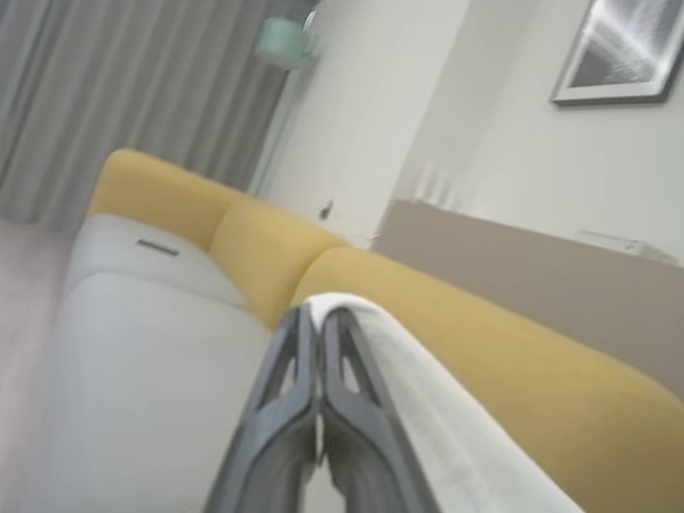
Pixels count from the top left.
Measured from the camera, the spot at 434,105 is 2.1 metres away.
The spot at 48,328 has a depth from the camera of 1.9 metres.
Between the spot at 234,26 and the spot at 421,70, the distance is 1.9 metres.
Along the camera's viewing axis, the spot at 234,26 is 3.7 metres out.
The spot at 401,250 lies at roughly 1.9 metres from the camera.
